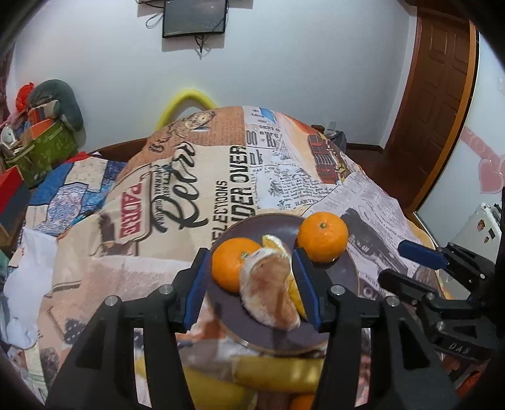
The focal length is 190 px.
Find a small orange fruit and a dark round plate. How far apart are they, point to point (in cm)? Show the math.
Small orange fruit: pixel (228, 258), depth ≈ 19.3 cm
Dark round plate: pixel (237, 322), depth ≈ 17.6 cm
Difference in the image plane ≈ 6.9 cm
Depth difference = 19.3 - 17.6 = 1.7 cm
Distance = √(difference in the image plane² + depth difference²) = √(6.9² + 1.7²) = 7.1 cm
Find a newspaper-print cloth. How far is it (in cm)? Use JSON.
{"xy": [213, 170], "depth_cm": 42.0}
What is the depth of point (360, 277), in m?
0.226
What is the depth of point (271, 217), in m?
0.281
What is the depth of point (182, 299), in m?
0.073
